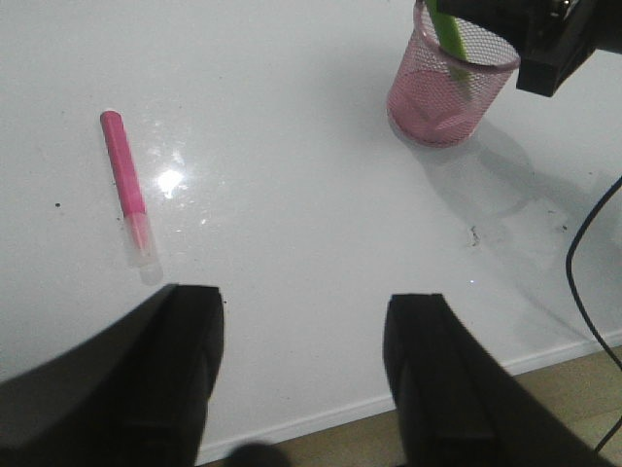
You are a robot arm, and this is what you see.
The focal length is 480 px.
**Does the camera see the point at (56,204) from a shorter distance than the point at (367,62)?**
Yes

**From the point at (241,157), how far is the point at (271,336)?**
~145 millimeters

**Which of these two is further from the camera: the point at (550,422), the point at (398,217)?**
The point at (398,217)

